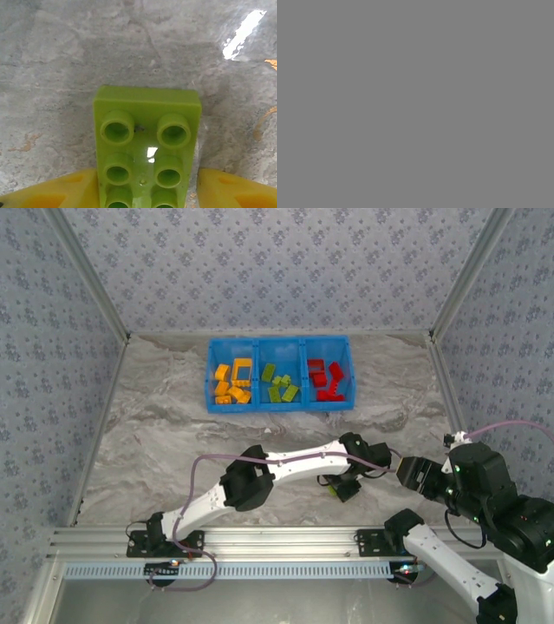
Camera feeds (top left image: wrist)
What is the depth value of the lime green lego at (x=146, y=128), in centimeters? 7 cm.
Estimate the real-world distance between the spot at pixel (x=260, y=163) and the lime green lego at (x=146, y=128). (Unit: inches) 2 in.
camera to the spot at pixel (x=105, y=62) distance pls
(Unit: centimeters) 7 cm.
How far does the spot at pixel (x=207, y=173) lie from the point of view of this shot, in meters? 0.08 m.
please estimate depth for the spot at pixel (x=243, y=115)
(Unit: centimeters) 8 cm.
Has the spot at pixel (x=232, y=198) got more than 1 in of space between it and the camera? Yes.
